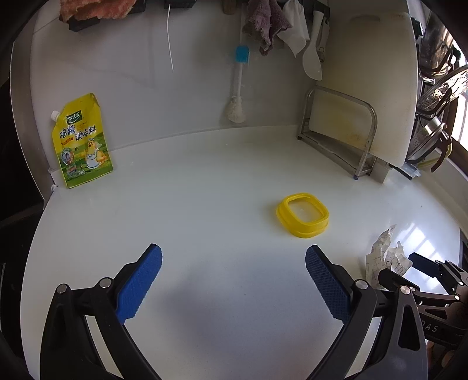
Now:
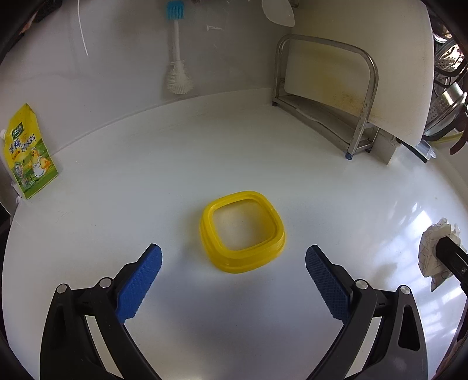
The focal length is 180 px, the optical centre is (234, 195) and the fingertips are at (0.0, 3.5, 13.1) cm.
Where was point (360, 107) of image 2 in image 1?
[364, 143]
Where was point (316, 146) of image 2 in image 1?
[330, 170]
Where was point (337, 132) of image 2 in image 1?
[348, 160]
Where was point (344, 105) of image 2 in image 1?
[353, 142]
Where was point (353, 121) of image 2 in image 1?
[359, 153]
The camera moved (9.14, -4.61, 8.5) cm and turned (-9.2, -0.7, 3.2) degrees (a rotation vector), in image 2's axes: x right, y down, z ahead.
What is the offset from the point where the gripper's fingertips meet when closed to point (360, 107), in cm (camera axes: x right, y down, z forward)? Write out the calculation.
Same point in image 1: (364, 143)
Lens distortion: too large to triangulate
Depth: about 18.0 cm
Right of the camera: about 17.3 cm
Down from the camera: about -12.1 cm
Offset = (right, down, depth) - fingertips = (17.3, -12.1, 18.0) - (0.0, 3.5, 13.1) = (17.3, -15.6, 4.9) cm
Between the fingers? no
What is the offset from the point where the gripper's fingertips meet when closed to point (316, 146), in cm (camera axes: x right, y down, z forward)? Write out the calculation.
Same point in image 1: (330, 170)
Lens distortion: too large to triangulate
Depth: about 25.3 cm
Right of the camera: about 12.8 cm
Down from the camera: about -7.7 cm
Offset = (right, down, depth) - fingertips = (12.8, -7.7, 25.3) - (0.0, 3.5, 13.1) = (12.8, -11.2, 12.2) cm
Between the fingers? no
